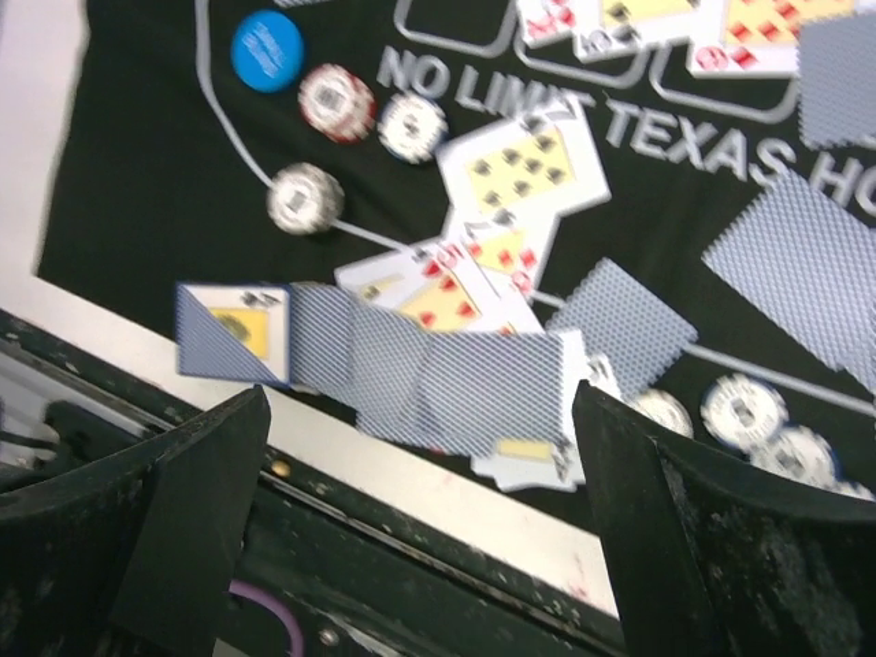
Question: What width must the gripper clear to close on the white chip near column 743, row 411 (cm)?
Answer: 3.8 cm.

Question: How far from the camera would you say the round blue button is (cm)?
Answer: 35.3 cm.

